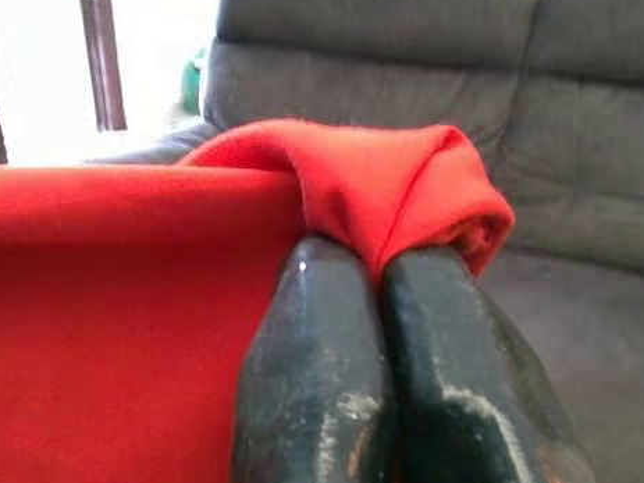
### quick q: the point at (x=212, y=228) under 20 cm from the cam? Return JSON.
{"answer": true}

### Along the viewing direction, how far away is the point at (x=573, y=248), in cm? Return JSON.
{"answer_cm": 97.3}

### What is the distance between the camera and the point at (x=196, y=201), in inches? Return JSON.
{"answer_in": 3.5}

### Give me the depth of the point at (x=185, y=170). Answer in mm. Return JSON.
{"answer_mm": 90}

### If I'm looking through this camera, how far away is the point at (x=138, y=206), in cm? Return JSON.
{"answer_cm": 9.2}

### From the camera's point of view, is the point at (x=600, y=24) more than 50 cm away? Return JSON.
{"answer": true}

